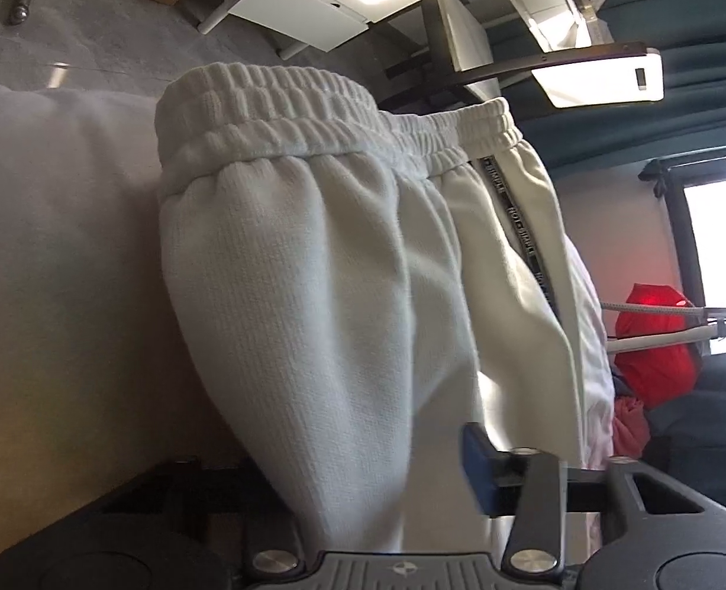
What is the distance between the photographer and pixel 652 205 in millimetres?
1448

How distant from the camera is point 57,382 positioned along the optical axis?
0.095 m

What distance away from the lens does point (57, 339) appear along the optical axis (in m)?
0.098

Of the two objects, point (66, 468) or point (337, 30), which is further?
point (337, 30)

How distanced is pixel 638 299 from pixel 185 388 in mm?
1507

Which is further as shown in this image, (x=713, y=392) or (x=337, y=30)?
(x=713, y=392)

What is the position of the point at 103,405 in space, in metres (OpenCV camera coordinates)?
(-0.073, 0.029, 0.104)

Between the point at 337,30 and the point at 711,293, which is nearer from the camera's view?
the point at 337,30

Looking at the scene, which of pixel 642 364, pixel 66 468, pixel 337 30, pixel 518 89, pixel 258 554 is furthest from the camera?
pixel 518 89

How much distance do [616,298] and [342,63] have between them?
1367 mm

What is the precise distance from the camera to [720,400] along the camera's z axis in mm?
1269

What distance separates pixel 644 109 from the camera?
132.9 cm

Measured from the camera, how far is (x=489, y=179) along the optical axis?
31.2 centimetres

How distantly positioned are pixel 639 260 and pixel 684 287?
0.219 m

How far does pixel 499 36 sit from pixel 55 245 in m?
1.881

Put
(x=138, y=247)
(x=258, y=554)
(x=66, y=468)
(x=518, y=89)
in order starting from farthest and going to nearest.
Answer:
(x=518, y=89) > (x=138, y=247) > (x=66, y=468) > (x=258, y=554)

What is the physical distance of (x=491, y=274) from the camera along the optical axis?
0.262 metres

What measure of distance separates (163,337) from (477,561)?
10.6cm

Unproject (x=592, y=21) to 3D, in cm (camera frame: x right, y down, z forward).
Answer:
(76.0, -97.6, 116.0)

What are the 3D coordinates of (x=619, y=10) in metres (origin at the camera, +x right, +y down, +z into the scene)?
(1.012, -1.212, 1.309)

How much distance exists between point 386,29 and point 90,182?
1796 millimetres

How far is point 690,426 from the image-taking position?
4.451ft

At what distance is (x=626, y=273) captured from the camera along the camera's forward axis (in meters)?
1.538
